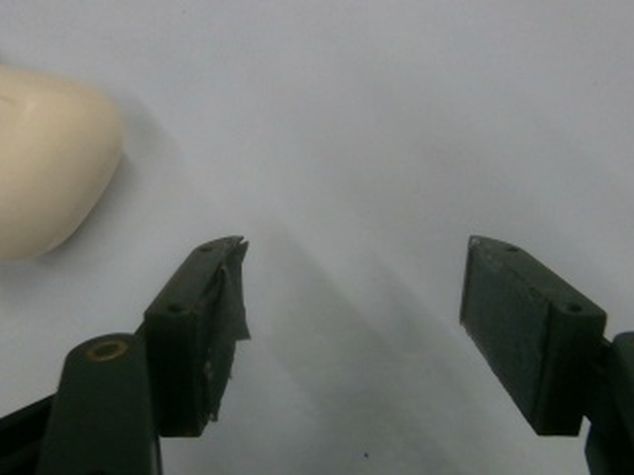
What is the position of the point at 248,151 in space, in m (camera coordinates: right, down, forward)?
(-0.023, -0.029, 0.143)

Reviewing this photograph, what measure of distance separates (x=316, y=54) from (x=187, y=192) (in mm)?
67

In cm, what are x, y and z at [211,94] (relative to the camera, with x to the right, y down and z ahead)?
(-3.6, -4.9, 14.6)

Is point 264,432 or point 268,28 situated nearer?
point 264,432

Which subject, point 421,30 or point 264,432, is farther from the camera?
point 421,30

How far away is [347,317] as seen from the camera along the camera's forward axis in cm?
13.0

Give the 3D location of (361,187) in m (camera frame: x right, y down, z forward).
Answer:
(0.015, -0.017, 0.143)

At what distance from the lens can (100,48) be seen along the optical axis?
14.5 cm

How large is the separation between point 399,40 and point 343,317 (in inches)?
4.05

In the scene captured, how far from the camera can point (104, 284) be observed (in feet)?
0.421

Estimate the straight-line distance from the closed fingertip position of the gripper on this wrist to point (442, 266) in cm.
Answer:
4.1

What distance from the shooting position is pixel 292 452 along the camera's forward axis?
12.0 cm

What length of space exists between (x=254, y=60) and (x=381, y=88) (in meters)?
0.046

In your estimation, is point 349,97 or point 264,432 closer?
point 264,432

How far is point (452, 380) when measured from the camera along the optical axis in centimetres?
12.9

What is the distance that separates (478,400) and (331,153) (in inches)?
3.55

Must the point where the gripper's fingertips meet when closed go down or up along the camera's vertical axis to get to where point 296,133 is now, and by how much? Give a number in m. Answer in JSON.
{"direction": "up", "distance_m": 0.044}

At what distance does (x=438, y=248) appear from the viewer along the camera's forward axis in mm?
140

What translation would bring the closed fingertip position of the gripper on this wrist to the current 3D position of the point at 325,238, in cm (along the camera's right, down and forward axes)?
(-0.5, -0.8, 2.2)

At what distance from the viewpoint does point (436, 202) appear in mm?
144

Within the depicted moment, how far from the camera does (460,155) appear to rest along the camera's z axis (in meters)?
0.150

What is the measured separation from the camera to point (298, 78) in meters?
0.151

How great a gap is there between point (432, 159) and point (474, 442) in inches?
3.55

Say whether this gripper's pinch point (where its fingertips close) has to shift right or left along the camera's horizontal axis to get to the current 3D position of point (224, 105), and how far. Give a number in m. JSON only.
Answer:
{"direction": "left", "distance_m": 0.039}

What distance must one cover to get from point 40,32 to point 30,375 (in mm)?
112
